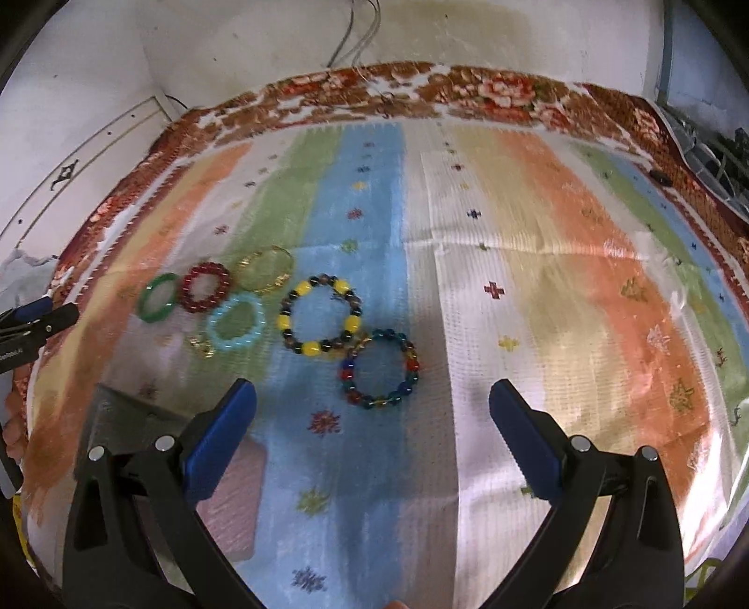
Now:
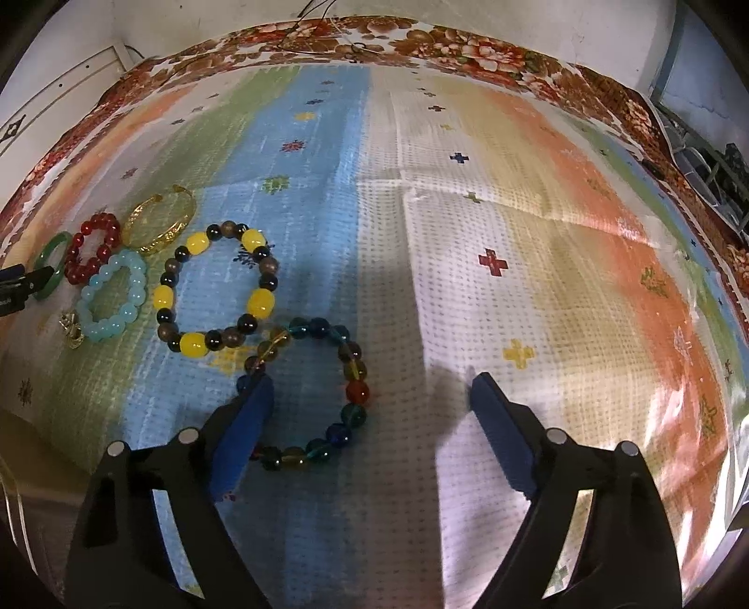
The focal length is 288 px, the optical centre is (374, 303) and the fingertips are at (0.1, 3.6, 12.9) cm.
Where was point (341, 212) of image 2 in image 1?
[395, 265]
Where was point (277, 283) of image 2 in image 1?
[361, 311]
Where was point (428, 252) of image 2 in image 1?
[450, 287]
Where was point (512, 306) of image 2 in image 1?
[506, 316]
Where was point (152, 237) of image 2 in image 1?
[264, 283]
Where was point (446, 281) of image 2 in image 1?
[462, 304]
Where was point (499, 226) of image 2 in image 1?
[500, 265]
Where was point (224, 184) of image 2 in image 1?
[311, 245]
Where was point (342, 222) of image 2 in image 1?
[397, 271]
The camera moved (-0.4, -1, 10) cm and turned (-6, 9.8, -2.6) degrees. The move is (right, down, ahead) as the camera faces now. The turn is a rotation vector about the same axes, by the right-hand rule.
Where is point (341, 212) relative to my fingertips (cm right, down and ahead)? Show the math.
In image 1: (395, 265)
Lens distortion: too large to triangulate
Depth ~ 16.6 cm
Right of the camera ~ -2.0 cm
Down from the camera ~ -5.4 cm
From the fingertips = (right, down, depth) - fingertips = (-2.0, -5.4, 16.6) - (0.1, 3.6, 12.9) = (-2.1, -9.0, 3.7) cm
Between the fingers? no
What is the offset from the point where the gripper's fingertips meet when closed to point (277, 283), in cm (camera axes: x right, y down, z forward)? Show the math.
In image 1: (361, 311)
Lens distortion: too large to triangulate
Depth ~ 13.6 cm
Right of the camera ~ -4.8 cm
Down from the camera ~ -1.0 cm
From the fingertips = (right, down, depth) - fingertips = (-4.8, -1.0, 13.6) - (0.1, 3.6, 12.9) = (-4.9, -4.6, 0.7) cm
Between the fingers? no
